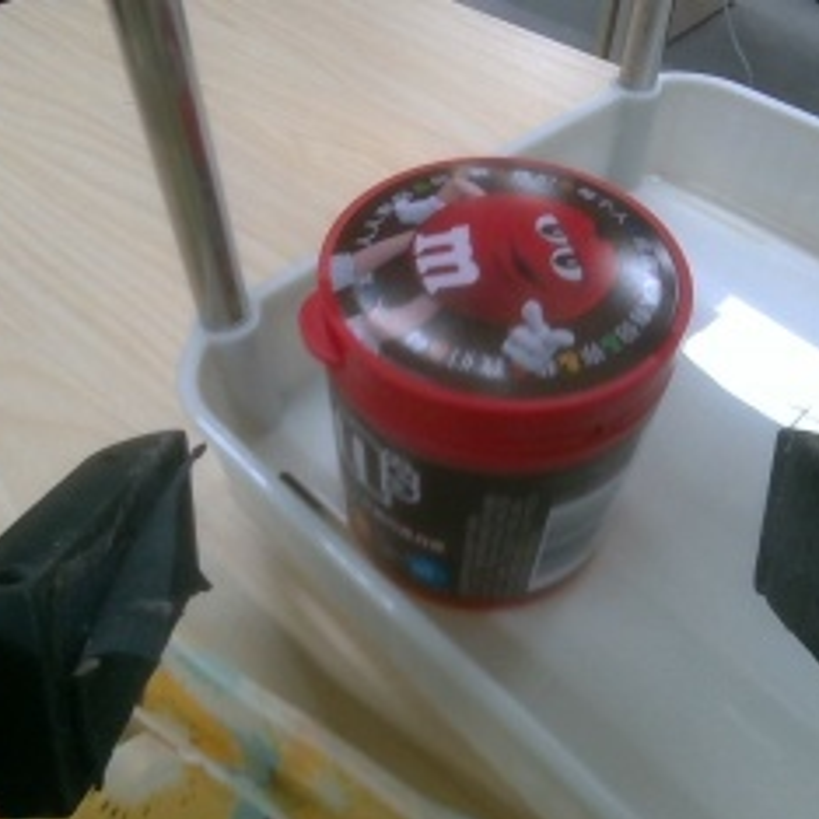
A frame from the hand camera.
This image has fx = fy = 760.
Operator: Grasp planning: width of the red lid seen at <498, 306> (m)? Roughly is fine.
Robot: Best guess: 0.06 meters.
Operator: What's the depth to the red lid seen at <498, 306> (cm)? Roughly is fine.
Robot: 13 centimeters from the camera.
